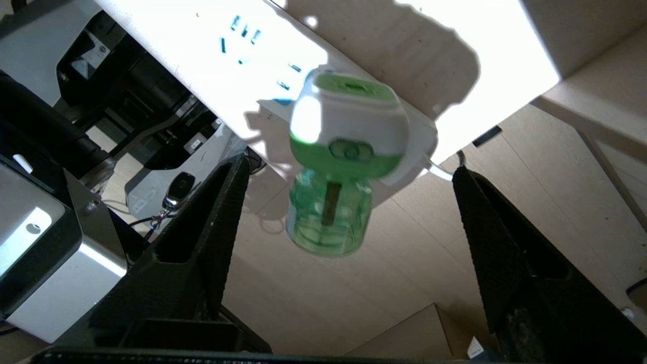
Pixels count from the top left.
The distance from the camera to the surface at <15, 190> is 305 mm.
From the surface at <57, 300> to the surface at <301, 315> it is 1191 mm.
As the crow flies, the surface at <495, 112> to the surface at <606, 199> is 1170 mm.
Seen from the camera, the surface at <57, 300> lies at a depth of 340 mm.
In this photo, of the surface at <301, 315> and the surface at <533, 113>, the one closer to the camera is the surface at <533, 113>.
